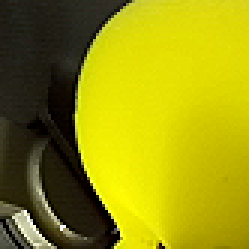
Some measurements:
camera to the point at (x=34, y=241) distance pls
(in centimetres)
20.6 centimetres

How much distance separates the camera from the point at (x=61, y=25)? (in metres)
0.261 metres

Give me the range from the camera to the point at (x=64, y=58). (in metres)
0.265 metres

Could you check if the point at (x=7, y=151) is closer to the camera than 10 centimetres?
No

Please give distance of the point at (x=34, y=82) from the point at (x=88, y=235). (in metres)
0.178 metres

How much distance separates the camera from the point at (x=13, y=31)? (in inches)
12.0 inches

